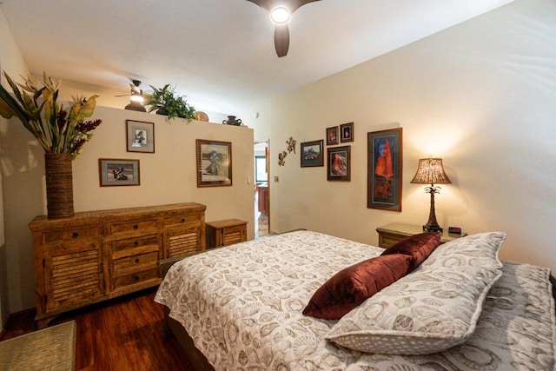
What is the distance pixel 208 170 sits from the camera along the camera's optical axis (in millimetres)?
3404

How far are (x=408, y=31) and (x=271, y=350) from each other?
3.11m

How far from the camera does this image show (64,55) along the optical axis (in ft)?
9.10

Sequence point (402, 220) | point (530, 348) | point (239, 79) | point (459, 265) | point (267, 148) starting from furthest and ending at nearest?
point (267, 148) → point (239, 79) → point (402, 220) → point (459, 265) → point (530, 348)

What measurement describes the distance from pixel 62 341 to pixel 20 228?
62.9 inches

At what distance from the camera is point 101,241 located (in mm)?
2146

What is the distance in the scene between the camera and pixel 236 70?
10.8 feet

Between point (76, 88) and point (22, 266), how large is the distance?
9.37 feet

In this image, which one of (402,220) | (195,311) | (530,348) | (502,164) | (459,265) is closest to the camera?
(530,348)

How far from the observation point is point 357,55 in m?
2.89

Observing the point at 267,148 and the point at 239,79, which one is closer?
the point at 239,79

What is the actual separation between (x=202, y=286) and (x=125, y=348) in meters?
1.08

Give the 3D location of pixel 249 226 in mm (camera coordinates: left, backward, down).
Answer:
(482, -3826, 697)

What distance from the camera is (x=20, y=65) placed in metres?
2.63

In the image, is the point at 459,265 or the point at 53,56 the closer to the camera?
the point at 459,265

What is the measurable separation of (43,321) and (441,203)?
3.97 meters

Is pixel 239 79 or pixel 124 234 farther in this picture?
pixel 239 79

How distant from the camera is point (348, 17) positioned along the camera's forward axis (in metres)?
2.17

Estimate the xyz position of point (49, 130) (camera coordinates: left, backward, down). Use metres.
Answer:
(2.04, -2.01, -0.49)

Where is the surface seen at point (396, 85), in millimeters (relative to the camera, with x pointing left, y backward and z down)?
(-1475, -2787, -1242)

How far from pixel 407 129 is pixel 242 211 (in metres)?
2.65

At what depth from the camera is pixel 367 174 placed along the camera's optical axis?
3.11 m

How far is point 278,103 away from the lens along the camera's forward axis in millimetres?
4520
